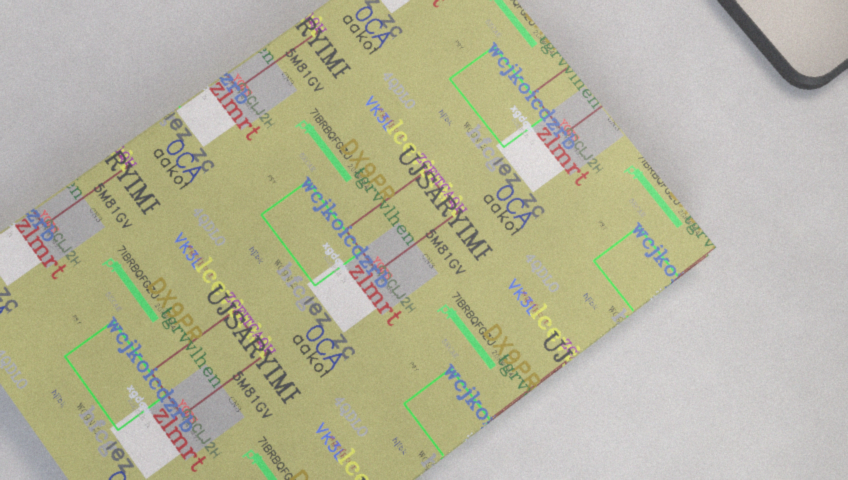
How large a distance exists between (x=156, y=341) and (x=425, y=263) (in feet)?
0.267

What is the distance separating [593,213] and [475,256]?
37 millimetres

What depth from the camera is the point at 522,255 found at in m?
0.476

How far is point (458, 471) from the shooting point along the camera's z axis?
47.5 centimetres

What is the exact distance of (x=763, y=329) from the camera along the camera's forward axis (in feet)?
1.594

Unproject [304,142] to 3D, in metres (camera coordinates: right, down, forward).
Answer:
(-0.036, -0.029, 0.482)

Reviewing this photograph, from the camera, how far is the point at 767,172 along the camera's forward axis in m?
0.496

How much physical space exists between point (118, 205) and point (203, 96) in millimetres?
41

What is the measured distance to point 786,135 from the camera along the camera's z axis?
49.9cm

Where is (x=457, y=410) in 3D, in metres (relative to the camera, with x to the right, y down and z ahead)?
(0.010, 0.049, 0.466)

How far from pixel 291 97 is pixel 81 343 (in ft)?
0.313

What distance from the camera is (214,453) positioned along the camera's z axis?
462 mm

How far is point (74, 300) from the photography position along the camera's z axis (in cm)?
47.1

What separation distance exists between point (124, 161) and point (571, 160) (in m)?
0.133

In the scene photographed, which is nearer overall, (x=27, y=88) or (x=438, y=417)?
(x=438, y=417)

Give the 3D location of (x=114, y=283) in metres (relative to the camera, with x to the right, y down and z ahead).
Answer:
(-0.090, 0.013, 0.472)

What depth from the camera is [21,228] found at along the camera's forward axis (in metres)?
0.475

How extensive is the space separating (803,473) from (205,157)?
0.200m

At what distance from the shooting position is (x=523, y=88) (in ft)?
1.598

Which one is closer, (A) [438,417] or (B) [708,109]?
(A) [438,417]
